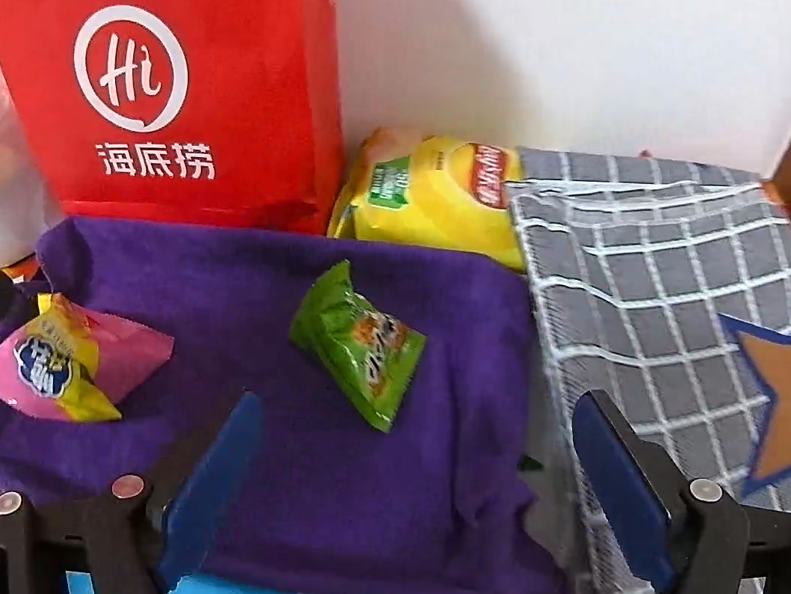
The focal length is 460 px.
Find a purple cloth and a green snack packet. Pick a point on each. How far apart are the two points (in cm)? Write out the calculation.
Purple cloth: pixel (288, 435), depth ~ 23.7 cm
Green snack packet: pixel (363, 346), depth ~ 24.0 cm
Gap across the image ~ 6.7 cm
Depth gap = 24.0 - 23.7 = 0.3 cm
Straight-line distance = sqrt(gap across the image**2 + depth gap**2) = sqrt(6.7**2 + 0.3**2) = 6.7 cm
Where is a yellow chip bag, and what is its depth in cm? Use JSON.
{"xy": [438, 203], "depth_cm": 31.1}
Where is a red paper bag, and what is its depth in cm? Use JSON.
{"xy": [169, 46], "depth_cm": 19.7}
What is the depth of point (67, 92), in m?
0.21
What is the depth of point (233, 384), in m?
0.25
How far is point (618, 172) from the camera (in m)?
0.32
